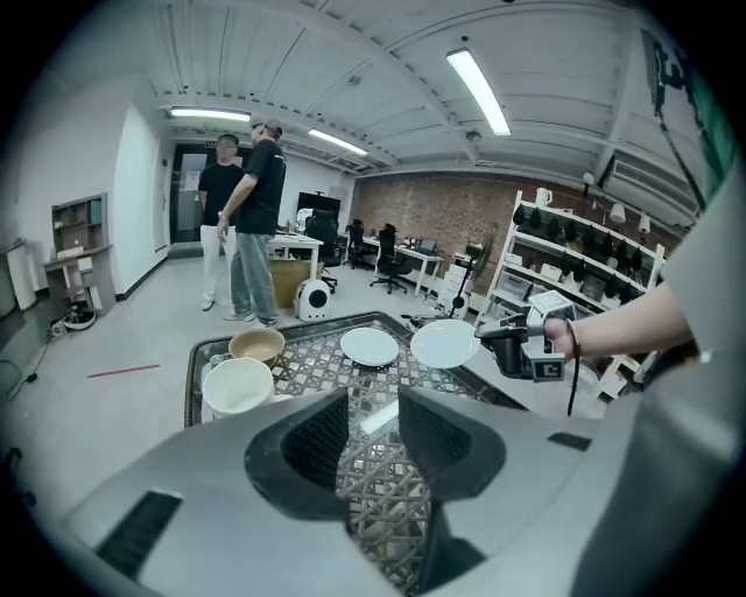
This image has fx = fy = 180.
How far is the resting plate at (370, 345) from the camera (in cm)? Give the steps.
Real size ≈ 16.1 cm
Edge pixels: (340, 348), (399, 348)
Size in the image = 399 − 340 = 59 px
Distance from the camera = focal length × real size / size in the image = 180 × 16.1 / 59 = 49.1 cm
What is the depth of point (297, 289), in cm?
168.9
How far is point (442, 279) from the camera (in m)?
3.37
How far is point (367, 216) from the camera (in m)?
4.74
